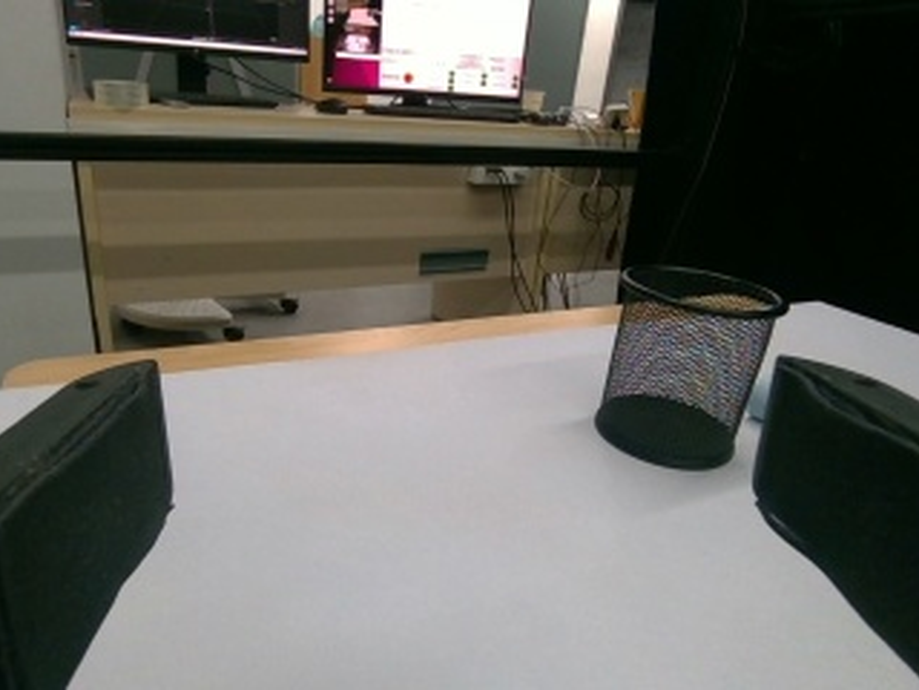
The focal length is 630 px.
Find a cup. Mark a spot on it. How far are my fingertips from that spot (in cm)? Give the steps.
Where the fingertips would meet: pixel (447, 386), depth ≈ 11.4 cm
Cup: pixel (687, 369), depth ≈ 34.0 cm
Ahead = object depth − fingertip depth = 34.0 − 11.4 = 22.6 cm
Right of the fingertips ≈ 15.1 cm
Down from the fingertips ≈ 0.6 cm
Total distance = √(ahead² + right² + down²) = √(22.6² + 15.1² + 0.6²) = 27.2 cm
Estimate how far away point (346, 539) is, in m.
0.29
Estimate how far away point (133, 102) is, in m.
1.26
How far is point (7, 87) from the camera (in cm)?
116.0
